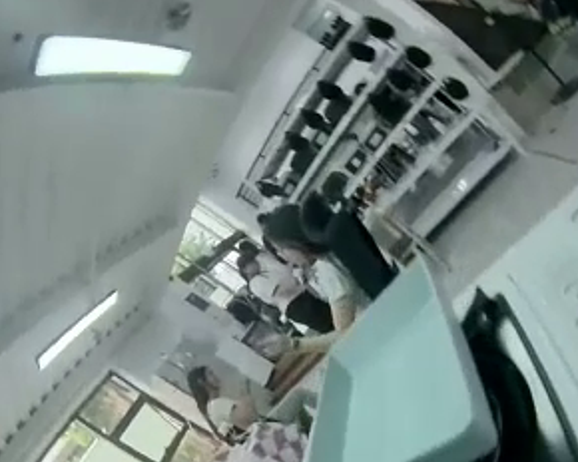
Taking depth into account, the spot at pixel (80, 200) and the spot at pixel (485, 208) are 3.5m apart.
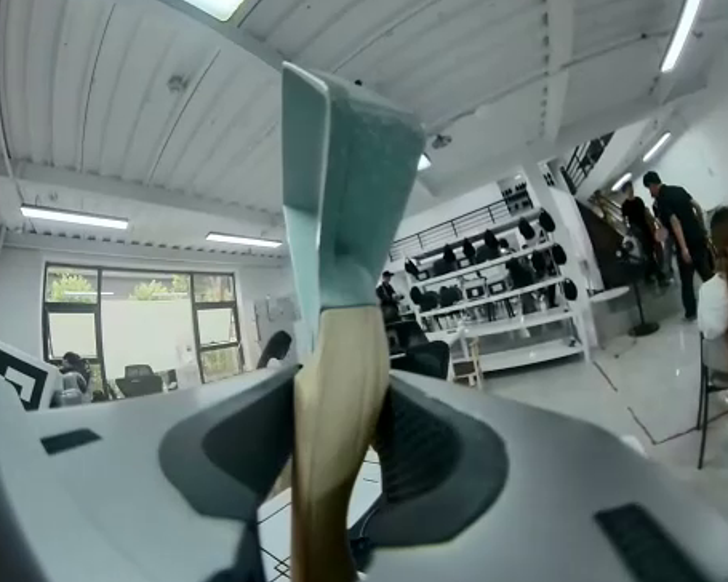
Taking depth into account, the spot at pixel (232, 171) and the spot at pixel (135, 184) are 1.1m apart.
